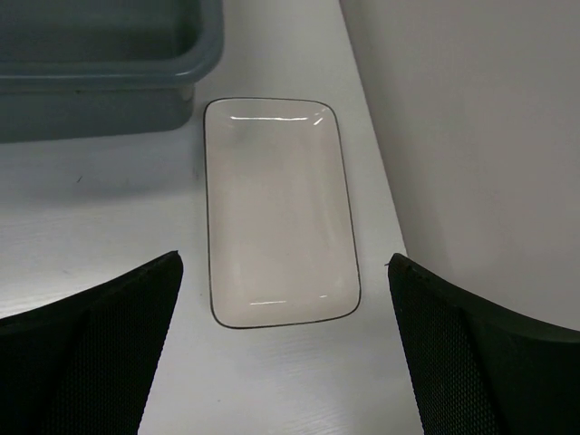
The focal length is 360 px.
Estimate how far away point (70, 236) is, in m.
0.353
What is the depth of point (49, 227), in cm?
35.1
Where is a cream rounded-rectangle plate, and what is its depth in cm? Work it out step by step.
Pixel: (285, 267)
Edges: (275, 100), (287, 323)
Size in the image = sqrt((287 - 275)**2 + (323 - 100)**2) = 223 px
Physical size ~ 26.7 cm
Depth = focal length * physical size / size in the image = 360 * 26.7 / 223 = 43.1 cm
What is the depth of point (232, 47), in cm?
45.2
